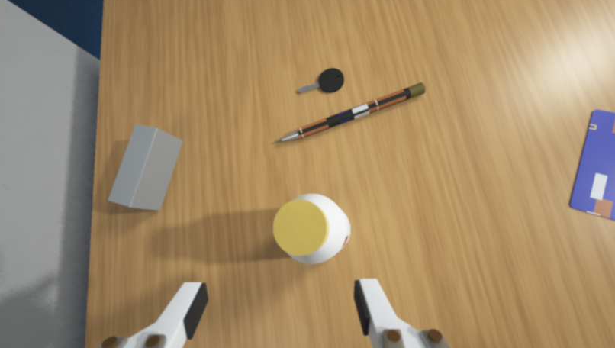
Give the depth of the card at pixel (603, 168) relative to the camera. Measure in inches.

about 8.1 in

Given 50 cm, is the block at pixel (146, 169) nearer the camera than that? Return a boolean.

true

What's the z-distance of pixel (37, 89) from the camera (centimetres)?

about 43.9 cm

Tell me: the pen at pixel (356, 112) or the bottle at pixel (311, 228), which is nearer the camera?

the bottle

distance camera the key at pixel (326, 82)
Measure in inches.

about 10.6 in

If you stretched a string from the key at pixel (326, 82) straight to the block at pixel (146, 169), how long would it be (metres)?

about 0.202 m

